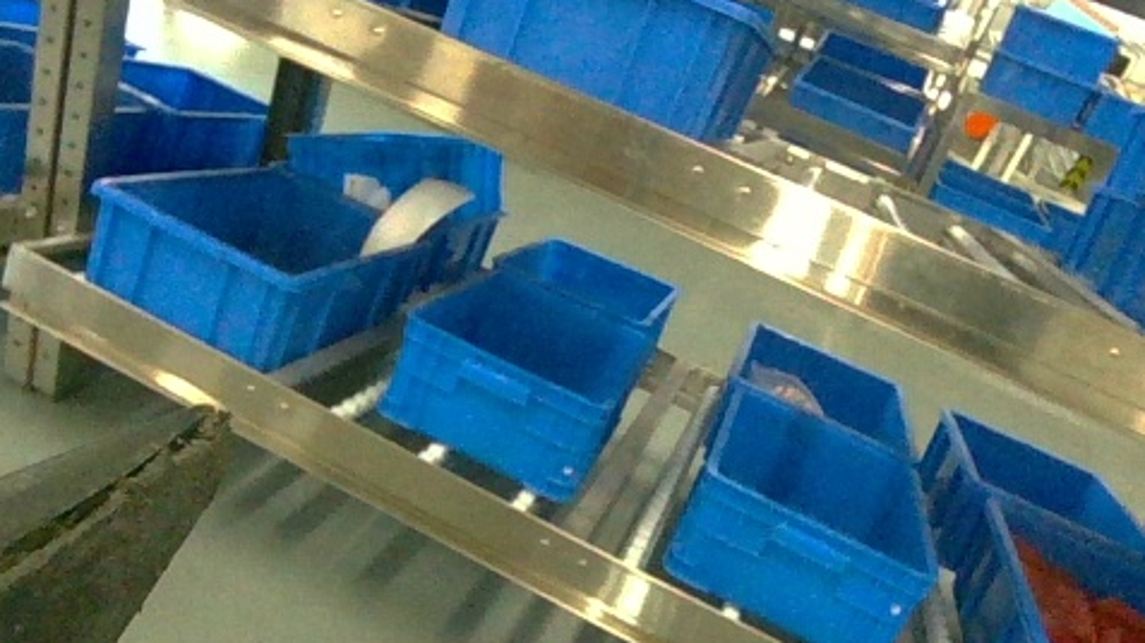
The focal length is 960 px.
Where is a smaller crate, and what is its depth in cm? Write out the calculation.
Pixel: (805, 533)
Edges: (703, 473), (930, 588)
Span in the image = √((930 - 703)² + (588 - 473)²) = 254 px
Actual span ≈ 30.1 cm
Depth = focal length · actual span / span in the image = 960 · 30.1 / 254 = 113.8 cm
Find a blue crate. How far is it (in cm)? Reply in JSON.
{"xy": [622, 32], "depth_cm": 113.5}
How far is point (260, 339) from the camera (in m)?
1.325
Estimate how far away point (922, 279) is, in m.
1.029
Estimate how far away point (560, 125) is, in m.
1.109
